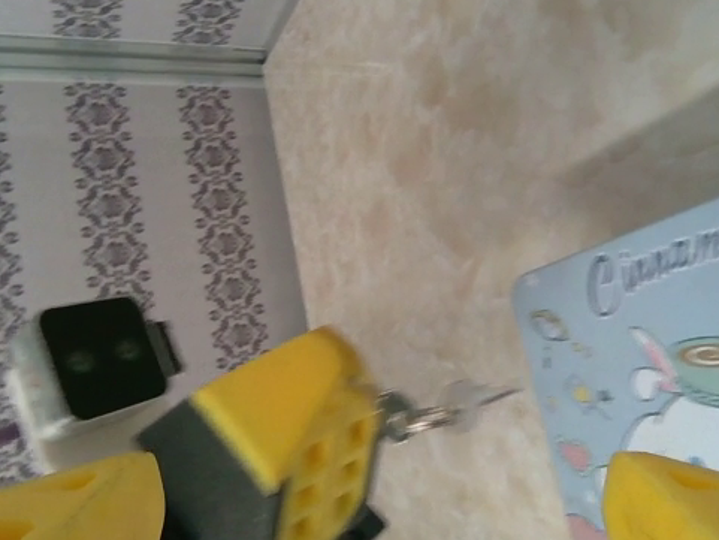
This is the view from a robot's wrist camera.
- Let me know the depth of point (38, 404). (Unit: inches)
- approximately 7.8 in
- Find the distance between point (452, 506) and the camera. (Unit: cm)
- approximately 47.7 cm
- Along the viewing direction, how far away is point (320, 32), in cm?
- approximately 59.7 cm
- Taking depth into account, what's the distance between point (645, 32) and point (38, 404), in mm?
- approximately 298 mm
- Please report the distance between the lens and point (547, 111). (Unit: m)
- approximately 0.333 m
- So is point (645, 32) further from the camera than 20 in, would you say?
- no
